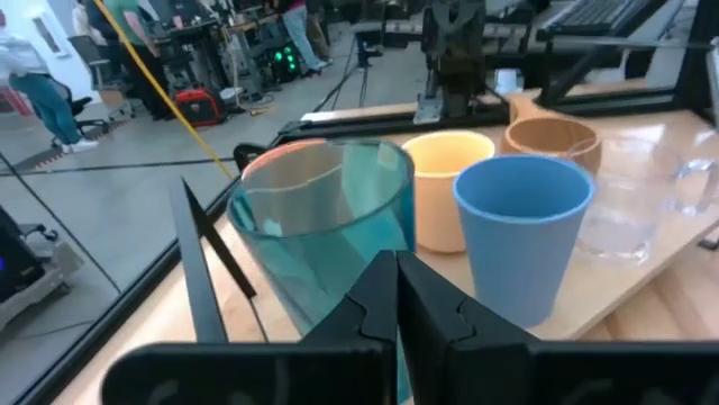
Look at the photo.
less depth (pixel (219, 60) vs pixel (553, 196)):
pixel (553, 196)
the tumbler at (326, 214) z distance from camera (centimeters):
21.9
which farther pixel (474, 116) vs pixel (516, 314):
pixel (474, 116)
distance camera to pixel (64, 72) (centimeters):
467.2
